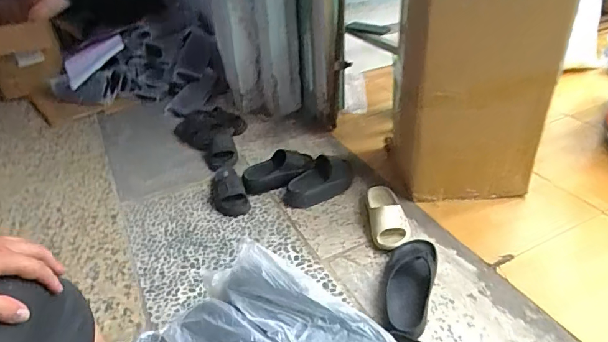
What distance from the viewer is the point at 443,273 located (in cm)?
100.1

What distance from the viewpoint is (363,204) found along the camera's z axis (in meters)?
1.203

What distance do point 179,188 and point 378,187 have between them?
583mm

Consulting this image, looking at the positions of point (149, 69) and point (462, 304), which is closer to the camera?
point (462, 304)

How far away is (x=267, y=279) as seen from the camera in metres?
0.652

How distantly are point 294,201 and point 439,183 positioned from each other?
401mm

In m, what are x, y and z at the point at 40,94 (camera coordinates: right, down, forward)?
(-1.032, -0.301, 1.684)

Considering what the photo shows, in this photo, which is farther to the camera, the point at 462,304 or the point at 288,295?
the point at 462,304

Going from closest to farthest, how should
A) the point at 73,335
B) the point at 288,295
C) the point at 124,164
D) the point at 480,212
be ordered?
the point at 73,335, the point at 288,295, the point at 480,212, the point at 124,164

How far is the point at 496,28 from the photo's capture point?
932 mm

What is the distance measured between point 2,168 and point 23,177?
111mm

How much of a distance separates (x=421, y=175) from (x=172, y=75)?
107.8cm

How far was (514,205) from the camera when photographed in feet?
3.752

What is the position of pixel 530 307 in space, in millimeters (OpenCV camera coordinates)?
(470, 283, 915)

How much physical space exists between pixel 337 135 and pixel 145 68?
84.2 cm

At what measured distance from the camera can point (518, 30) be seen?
3.077 feet

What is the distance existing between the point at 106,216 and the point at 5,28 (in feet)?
3.003

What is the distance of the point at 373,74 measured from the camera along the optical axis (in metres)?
1.833

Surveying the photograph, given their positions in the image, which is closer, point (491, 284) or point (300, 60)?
point (491, 284)

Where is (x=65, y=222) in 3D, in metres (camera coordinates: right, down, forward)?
(-0.674, 0.145, 1.217)

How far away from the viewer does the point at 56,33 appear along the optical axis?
5.512 ft

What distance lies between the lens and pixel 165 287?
101.9 cm

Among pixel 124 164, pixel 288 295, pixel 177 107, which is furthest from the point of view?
pixel 177 107
